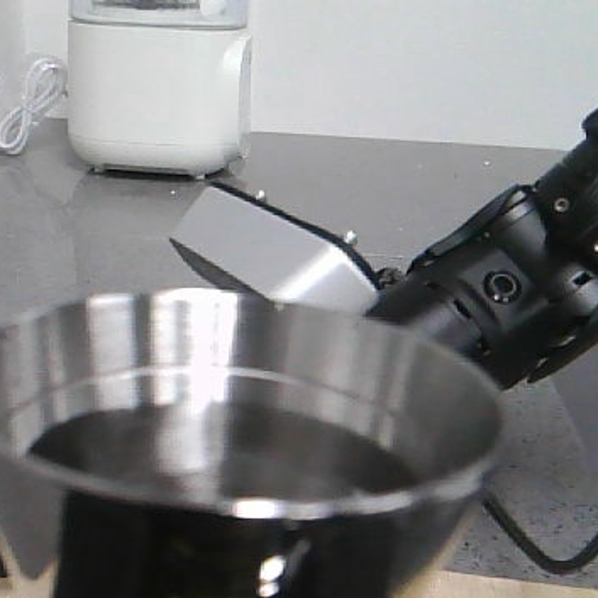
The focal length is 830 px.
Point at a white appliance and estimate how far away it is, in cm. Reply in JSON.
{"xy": [156, 66], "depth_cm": 88.1}
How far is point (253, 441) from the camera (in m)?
0.126
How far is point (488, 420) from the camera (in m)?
0.103
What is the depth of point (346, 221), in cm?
82.6
